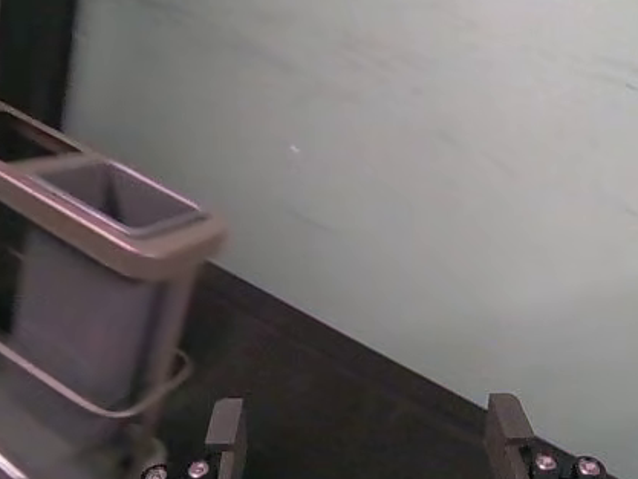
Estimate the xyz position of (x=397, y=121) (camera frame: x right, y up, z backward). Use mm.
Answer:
(101, 153, -770)

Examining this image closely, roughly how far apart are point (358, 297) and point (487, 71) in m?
0.356

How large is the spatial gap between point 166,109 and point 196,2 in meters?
0.168

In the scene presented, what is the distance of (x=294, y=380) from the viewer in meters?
0.461

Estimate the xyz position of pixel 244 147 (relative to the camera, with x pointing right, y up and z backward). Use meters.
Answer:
(-0.109, 0.134, -0.871)

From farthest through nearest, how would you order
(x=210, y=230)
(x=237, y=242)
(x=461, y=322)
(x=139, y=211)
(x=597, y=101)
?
(x=237, y=242) > (x=461, y=322) > (x=597, y=101) > (x=139, y=211) > (x=210, y=230)

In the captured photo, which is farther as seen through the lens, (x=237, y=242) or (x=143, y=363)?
(x=237, y=242)

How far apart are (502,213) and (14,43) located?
2.457ft

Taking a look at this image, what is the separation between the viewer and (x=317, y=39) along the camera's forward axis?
0.781 meters

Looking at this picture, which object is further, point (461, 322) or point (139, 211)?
point (461, 322)

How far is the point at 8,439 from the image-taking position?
31.6 cm

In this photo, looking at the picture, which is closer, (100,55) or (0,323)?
(0,323)

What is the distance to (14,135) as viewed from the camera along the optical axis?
12.35 inches

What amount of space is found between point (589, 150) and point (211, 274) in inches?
17.84

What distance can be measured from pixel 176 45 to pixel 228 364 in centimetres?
58.0

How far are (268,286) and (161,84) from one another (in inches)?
13.63

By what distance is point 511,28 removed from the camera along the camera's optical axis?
68.2cm

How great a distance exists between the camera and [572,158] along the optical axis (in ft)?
2.281

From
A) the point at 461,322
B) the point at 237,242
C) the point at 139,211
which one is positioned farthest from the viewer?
the point at 237,242

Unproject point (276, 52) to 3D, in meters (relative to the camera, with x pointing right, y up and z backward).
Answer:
(-0.059, 0.256, -0.810)

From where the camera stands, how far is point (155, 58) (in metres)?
0.891

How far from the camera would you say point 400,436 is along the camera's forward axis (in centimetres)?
43.7

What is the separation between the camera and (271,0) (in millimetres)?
791
